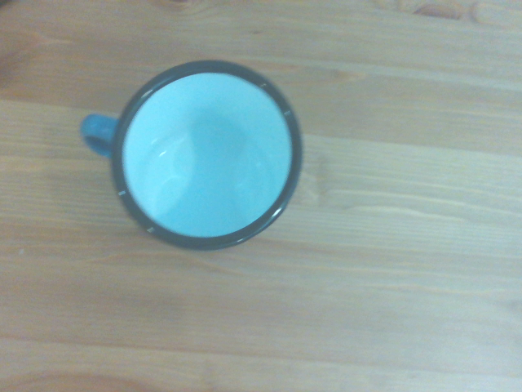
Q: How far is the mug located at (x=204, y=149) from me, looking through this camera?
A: Around 30.9 cm.
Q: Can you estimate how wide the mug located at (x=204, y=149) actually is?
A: Around 9.5 cm.
